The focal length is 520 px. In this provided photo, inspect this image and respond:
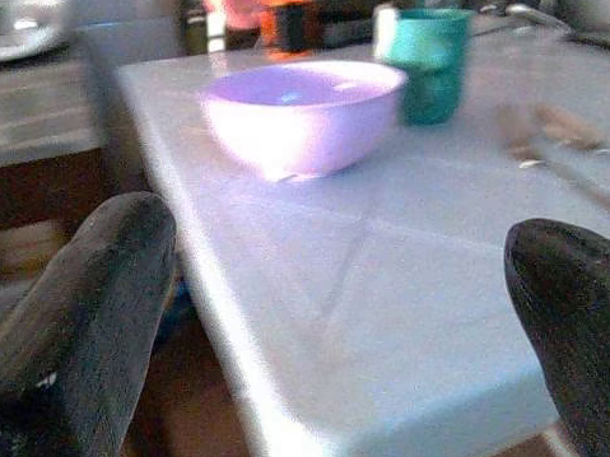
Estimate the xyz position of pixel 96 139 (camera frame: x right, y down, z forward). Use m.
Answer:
(-0.201, -0.086, 0.491)

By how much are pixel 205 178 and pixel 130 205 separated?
0.291 meters

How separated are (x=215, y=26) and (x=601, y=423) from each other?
0.822 m

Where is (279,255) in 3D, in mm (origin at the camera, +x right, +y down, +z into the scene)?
(-14, 14, 279)

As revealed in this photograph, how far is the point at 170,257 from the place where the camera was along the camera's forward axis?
3.92 inches

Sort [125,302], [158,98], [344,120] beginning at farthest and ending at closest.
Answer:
[158,98] > [344,120] > [125,302]

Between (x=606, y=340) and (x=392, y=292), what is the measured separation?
0.175m

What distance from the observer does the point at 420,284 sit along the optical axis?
0.249 m

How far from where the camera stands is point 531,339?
0.095 m

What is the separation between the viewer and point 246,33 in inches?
31.95

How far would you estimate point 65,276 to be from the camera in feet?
0.226

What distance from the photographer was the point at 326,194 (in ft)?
1.118

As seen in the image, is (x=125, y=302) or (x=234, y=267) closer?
(x=125, y=302)

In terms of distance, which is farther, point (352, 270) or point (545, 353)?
point (352, 270)

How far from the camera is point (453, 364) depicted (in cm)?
20.3

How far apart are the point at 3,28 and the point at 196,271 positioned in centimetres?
68.2

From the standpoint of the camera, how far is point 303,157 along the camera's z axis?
0.329 meters

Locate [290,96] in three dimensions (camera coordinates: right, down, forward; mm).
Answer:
(-12, -107, 409)

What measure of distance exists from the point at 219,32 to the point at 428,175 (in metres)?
0.570

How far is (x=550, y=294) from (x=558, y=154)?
33.0 centimetres

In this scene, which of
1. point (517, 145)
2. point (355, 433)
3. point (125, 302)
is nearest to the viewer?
point (125, 302)

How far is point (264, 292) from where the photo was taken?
0.824 ft

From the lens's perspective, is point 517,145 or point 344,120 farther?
point 517,145
